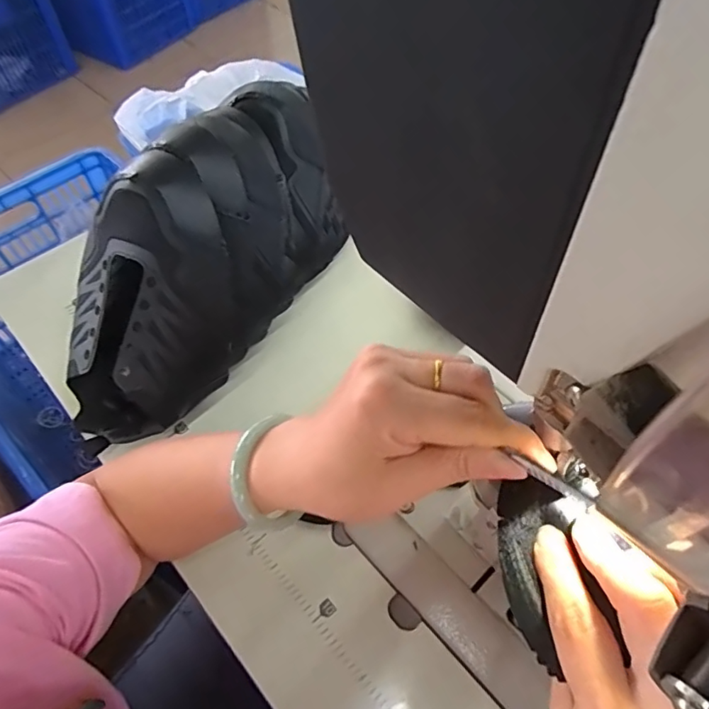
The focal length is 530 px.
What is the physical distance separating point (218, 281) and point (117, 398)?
155 mm

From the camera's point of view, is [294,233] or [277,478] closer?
[277,478]

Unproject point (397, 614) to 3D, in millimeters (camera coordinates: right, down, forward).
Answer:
(31, 190, 385)

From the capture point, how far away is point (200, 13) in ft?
7.89

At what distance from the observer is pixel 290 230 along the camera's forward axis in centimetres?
47.6

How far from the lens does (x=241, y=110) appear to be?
47.3 centimetres

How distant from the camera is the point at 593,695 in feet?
0.60

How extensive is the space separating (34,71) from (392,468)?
2.54 meters

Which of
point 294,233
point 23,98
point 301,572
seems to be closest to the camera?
point 301,572

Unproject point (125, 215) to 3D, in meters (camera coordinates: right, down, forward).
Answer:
(-0.173, -0.105, 0.398)

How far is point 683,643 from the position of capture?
106 mm

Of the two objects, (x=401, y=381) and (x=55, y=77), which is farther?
(x=55, y=77)

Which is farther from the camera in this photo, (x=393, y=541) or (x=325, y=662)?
(x=393, y=541)

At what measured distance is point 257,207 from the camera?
16.91 inches

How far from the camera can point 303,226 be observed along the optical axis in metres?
0.49

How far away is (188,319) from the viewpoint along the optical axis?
15.95 inches

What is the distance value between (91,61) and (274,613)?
99.71 inches

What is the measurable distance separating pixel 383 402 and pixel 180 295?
24.0 centimetres

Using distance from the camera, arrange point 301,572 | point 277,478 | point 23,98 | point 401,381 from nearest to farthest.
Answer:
point 401,381 < point 277,478 < point 301,572 < point 23,98

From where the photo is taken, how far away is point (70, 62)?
2199 mm

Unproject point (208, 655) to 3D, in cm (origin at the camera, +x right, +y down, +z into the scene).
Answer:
(-13.0, 26.9, 47.0)

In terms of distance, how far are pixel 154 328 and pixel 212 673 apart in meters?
0.31

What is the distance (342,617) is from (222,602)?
0.296 feet
